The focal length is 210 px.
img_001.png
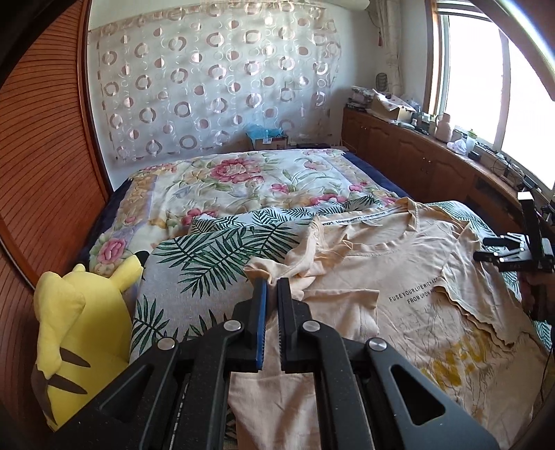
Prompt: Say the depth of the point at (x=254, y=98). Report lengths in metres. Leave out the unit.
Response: 1.60

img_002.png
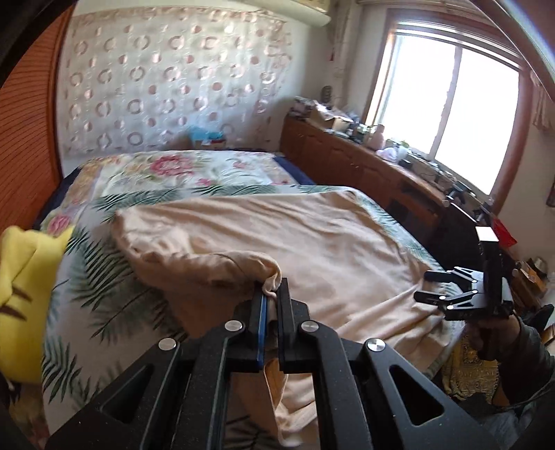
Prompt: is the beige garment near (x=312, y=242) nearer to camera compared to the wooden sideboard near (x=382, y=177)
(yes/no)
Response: yes

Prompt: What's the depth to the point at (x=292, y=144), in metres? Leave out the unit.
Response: 2.09

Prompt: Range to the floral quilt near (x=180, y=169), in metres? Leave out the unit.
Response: 1.05

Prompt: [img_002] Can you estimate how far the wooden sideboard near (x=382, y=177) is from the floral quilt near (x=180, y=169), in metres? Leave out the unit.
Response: 1.29

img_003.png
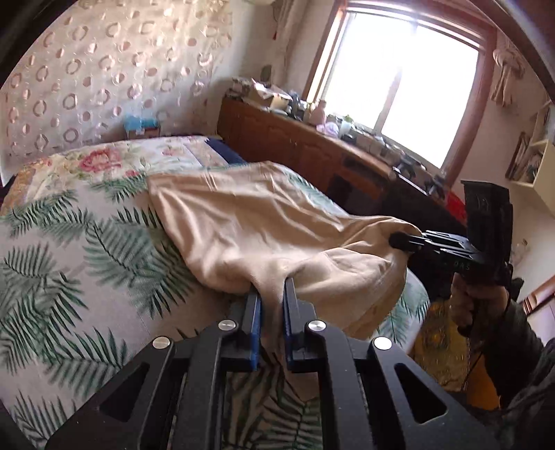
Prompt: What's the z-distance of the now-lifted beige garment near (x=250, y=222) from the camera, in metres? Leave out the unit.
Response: 0.29

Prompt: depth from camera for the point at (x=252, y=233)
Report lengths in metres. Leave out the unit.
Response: 0.27

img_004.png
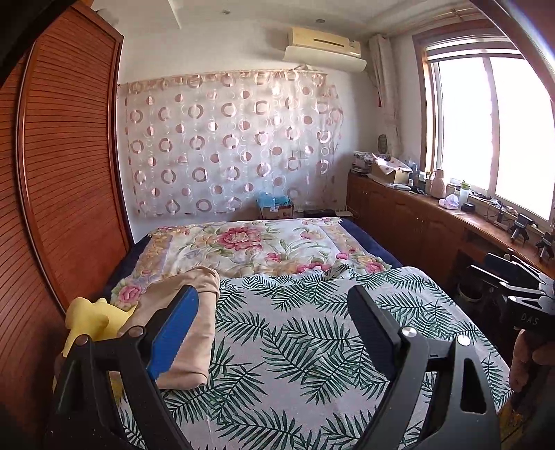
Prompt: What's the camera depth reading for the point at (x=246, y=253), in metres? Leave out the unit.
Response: 1.13

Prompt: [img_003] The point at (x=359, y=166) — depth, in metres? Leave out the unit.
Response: 1.23

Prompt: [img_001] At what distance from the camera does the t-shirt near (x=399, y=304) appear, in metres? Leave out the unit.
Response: 0.19

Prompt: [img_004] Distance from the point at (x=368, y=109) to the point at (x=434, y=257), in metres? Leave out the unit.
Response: 1.72

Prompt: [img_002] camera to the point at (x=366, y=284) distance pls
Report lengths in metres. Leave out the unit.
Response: 0.27

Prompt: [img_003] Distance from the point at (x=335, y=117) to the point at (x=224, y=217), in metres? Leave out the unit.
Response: 1.57

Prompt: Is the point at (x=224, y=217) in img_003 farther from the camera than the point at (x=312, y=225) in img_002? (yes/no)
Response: no

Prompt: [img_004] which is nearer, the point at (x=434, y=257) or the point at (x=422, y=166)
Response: point at (x=434, y=257)

